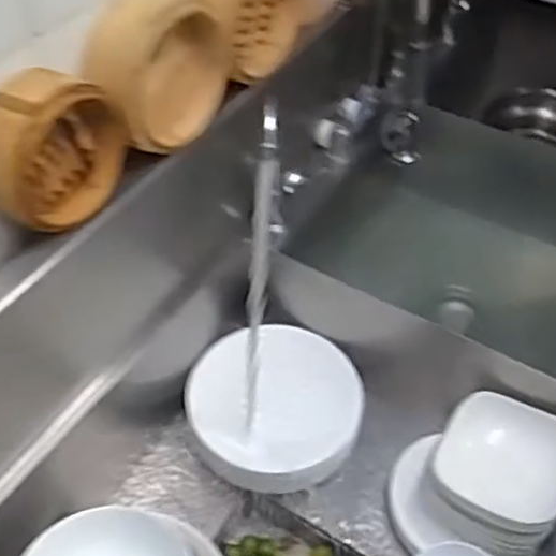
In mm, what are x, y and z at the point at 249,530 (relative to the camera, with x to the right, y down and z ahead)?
(-40, 348, 1035)

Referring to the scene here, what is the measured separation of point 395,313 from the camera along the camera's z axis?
3.210 ft

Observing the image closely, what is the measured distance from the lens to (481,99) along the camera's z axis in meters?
1.612

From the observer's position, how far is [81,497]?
95.7 cm

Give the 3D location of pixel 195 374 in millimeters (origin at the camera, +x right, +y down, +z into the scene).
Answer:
(-110, 127, 989)

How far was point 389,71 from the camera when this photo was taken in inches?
49.01

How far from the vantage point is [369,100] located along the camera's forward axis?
1.188 m

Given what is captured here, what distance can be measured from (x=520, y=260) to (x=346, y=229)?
0.304 m

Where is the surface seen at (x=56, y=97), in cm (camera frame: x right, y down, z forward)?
(-19.5, -16.0, 64.4)

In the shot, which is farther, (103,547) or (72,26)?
(103,547)

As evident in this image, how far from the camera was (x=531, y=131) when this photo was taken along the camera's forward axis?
1.498 metres

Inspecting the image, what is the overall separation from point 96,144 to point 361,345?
48.2 centimetres

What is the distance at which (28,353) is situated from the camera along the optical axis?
0.836 metres

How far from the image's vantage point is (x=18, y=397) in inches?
32.48

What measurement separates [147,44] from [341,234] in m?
0.686

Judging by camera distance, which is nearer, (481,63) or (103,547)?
(103,547)

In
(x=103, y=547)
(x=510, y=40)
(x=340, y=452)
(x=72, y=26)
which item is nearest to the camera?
(x=72, y=26)

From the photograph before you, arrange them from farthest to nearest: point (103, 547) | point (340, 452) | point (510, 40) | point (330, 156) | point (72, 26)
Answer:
point (510, 40), point (330, 156), point (340, 452), point (103, 547), point (72, 26)

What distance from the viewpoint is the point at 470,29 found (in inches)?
59.18

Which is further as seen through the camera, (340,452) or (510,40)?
(510,40)

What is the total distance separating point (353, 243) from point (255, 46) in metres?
0.505

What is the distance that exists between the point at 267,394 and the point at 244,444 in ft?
0.231

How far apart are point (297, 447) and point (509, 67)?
0.983m
